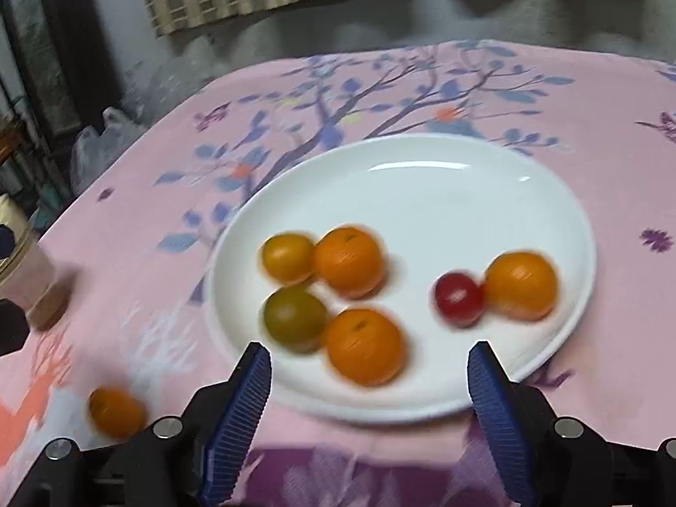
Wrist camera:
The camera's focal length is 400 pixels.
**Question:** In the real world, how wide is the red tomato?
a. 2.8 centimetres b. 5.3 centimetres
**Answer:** a

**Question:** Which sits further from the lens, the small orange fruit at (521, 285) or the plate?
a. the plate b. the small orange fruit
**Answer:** a

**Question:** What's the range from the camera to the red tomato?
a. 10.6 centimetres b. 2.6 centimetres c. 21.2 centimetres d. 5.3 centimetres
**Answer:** c

